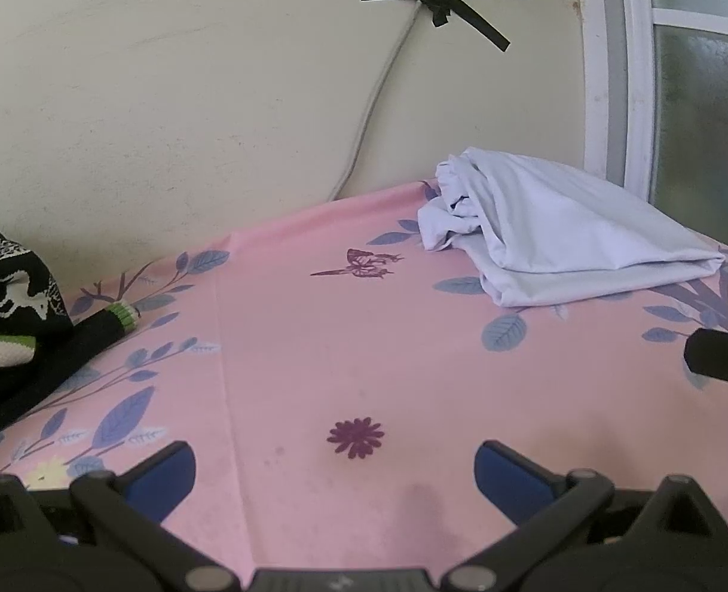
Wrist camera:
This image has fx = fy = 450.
**Quick one: depth of the folded pale blue garment seen at (568,238)? Answer in a sentence.**
The camera's distance to the folded pale blue garment seen at (568,238) comes out to 32.8 cm.

**From the camera's point of view, how much farther is pixel (399,215) than the pink floral sheet seen at (305,349)? Answer in a sentence.**
Pixel (399,215) is more remote from the camera than the pink floral sheet seen at (305,349) by 19.9 cm.

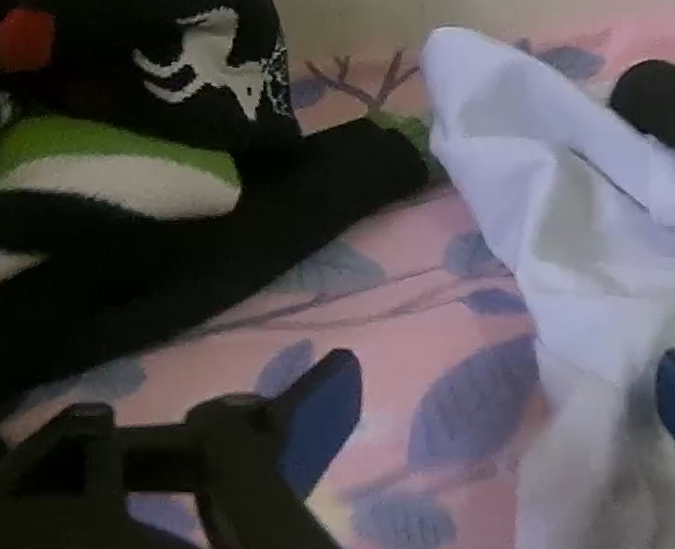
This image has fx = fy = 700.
**Quick one: depth of pixel (333,323)? Answer in a sentence.**
The camera's distance to pixel (333,323) comes out to 22.2 cm.

**From the camera's point of view, how much farther is pixel (394,205) than the pink leaf-printed sheet seen at (425,306)? Answer in a sentence.**
Pixel (394,205) is more remote from the camera than the pink leaf-printed sheet seen at (425,306) by 4.7 cm.

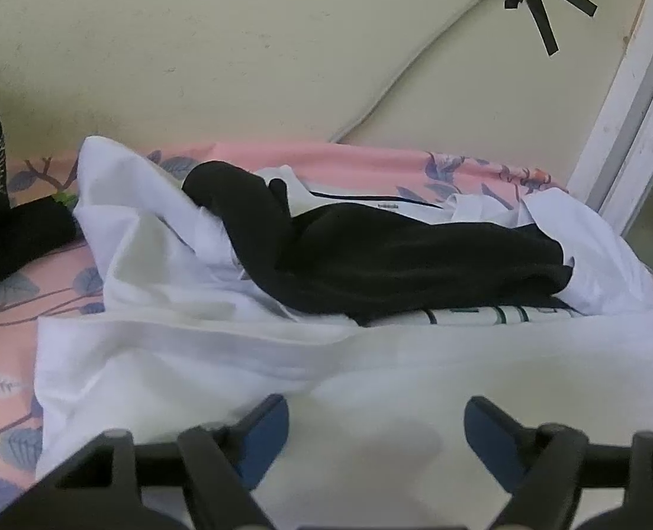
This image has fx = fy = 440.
**Quick one: depth of pixel (645,454)? Answer in a sentence.**
The camera's distance to pixel (645,454) comes out to 6.7 cm.

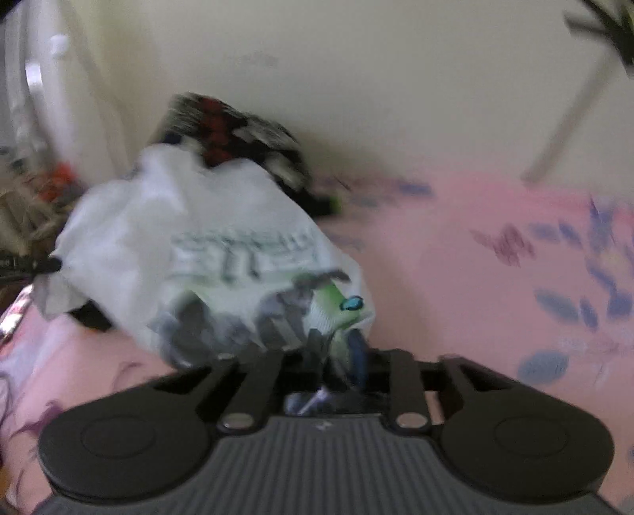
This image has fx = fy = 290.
**Quick one: depth of pixel (517,325)? Answer in a sentence.**
The camera's distance to pixel (517,325) comes out to 19.5 cm.

